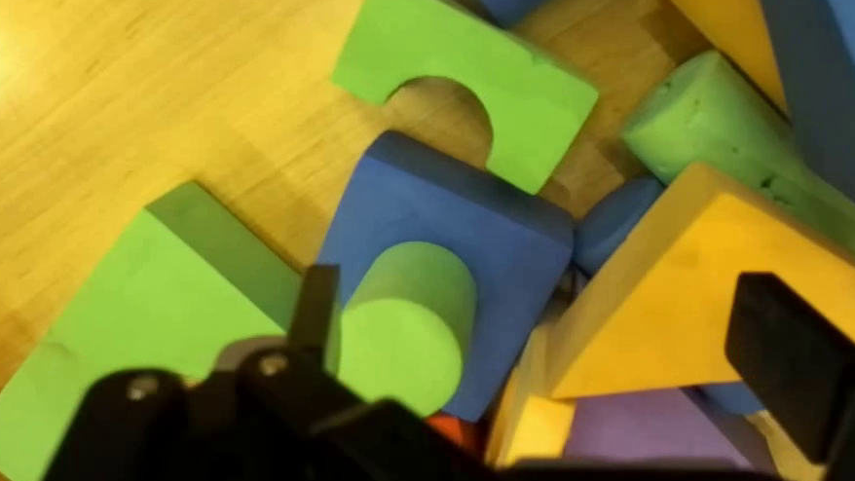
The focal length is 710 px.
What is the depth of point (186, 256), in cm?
25.4
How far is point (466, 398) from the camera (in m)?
0.249
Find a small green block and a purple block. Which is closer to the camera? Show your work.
Small green block: pixel (483, 60), depth: about 21.0 cm
Purple block: pixel (650, 425), depth: about 24.0 cm
Depths: 21.0 < 24.0
Closer to the camera: small green block
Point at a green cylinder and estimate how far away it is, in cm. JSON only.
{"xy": [406, 351], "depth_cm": 19.4}
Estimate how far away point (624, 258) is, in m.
0.198
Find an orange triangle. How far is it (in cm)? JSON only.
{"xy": [688, 304], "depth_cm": 17.8}
